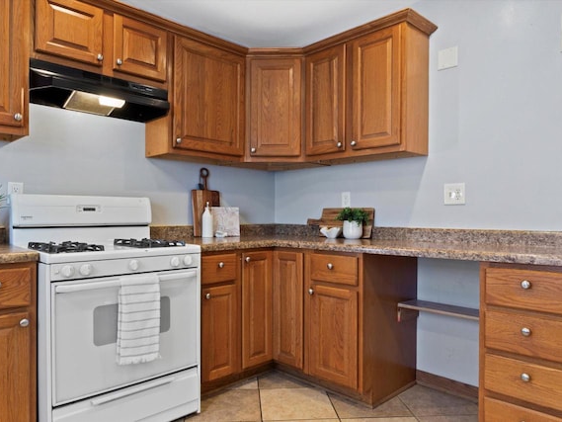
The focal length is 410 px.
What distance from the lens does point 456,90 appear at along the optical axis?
7.77 ft

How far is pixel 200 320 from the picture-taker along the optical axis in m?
2.20

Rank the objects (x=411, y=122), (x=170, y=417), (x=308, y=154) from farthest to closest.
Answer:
(x=308, y=154)
(x=411, y=122)
(x=170, y=417)

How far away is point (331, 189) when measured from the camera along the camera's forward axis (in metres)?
3.01

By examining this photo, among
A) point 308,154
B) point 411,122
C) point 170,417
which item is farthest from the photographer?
point 308,154

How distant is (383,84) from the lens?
7.87 feet

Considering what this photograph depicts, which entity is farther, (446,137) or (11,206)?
(446,137)

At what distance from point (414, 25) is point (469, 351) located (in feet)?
6.08

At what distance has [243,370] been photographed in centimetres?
242

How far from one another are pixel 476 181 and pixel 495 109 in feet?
1.28

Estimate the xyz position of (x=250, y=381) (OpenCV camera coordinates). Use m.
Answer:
(-0.19, 1.03, 2.50)

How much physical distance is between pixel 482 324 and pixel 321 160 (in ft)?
4.81

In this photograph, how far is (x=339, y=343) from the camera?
223 centimetres

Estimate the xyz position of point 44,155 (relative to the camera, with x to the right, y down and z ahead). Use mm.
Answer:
(-1282, -300, 2219)

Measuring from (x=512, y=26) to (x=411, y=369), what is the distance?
1972 mm

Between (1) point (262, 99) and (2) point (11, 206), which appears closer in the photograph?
(2) point (11, 206)

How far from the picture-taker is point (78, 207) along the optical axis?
2216 millimetres

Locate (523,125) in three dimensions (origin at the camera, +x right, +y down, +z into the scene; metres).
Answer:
(1.23, -0.44, 2.13)

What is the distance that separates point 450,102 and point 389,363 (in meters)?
1.51

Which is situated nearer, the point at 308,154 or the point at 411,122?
the point at 411,122

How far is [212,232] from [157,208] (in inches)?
15.9

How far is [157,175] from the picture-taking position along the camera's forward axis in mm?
2687

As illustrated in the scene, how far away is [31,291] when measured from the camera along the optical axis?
1.65 meters
